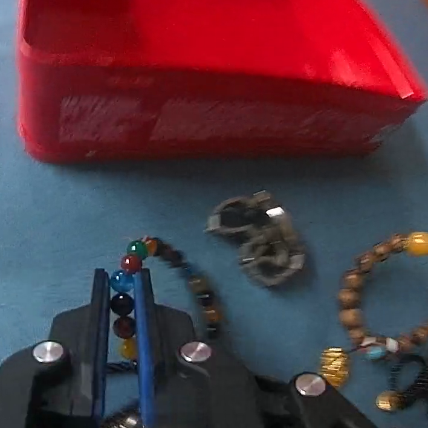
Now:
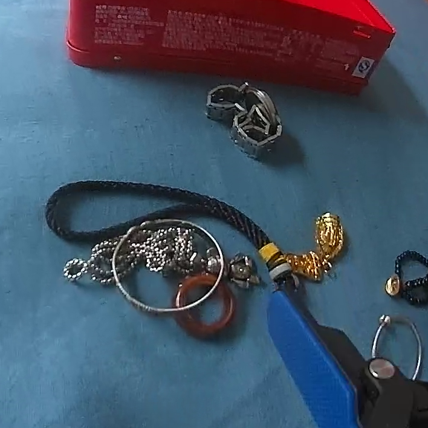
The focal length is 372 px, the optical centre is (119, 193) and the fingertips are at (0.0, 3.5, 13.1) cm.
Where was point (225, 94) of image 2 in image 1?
[233, 212]
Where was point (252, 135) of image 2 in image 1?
[266, 271]
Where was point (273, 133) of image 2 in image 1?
[290, 264]
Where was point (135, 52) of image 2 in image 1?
[114, 147]
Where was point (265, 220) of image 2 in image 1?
[271, 360]
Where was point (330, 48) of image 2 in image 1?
[354, 123]
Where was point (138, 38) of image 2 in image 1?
[119, 132]
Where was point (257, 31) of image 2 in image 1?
[273, 114]
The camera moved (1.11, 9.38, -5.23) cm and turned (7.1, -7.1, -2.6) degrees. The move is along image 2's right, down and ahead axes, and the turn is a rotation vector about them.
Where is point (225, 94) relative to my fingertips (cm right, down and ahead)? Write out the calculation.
Same point in image 1: (233, 212)
Lens distortion: small
Without the rotation = (233, 212) rotated by (-7.1, 7.1, 2.6) degrees = (286, 267)
Shift in y = 267 − 94 = 173 px
Pixels from centre = 267 − 193 = 74 px
Depth = (focal length × move down − pixels from centre × move ahead) ÷ shift = (372 × 9.38 − 74 × (-5.23)) ÷ 173 = (3489.36 − (-387.02)) ÷ 173 = 3876.38 ÷ 173 = 22.4 cm
Right of the camera ≈ 6.7 cm
Down from the camera ≈ -6.3 cm
From the fingertips = (right, down, depth) − fingertips = (6.7, -6.3, 22.4) − (0.0, 3.5, 13.1) = (6.7, -9.8, 9.3) cm
Between the fingers? no
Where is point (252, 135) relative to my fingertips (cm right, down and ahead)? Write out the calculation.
Same point in image 1: (266, 271)
Lens distortion: noticeable, but triangulation still works here
Without the rotation = (266, 271) rotated by (-7.1, 7.1, 2.6) degrees = (324, 336)
Shift in y = 336 − 135 = 201 px
Pixels from centre = 336 − 193 = 143 px
Depth = (focal length × move down − pixels from centre × move ahead) ÷ shift = (372 × 9.38 − 143 × (-5.23)) ÷ 201 = (3489.36 − (-747.89)) ÷ 201 = 4237.25 ÷ 201 = 21.1 cm
Right of the camera ≈ 7.9 cm
Down from the camera ≈ -3.5 cm
From the fingertips = (right, down, depth) − fingertips = (7.9, -3.5, 21.1) − (0.0, 3.5, 13.1) = (7.9, -7.0, 8.0) cm
Between the fingers? no
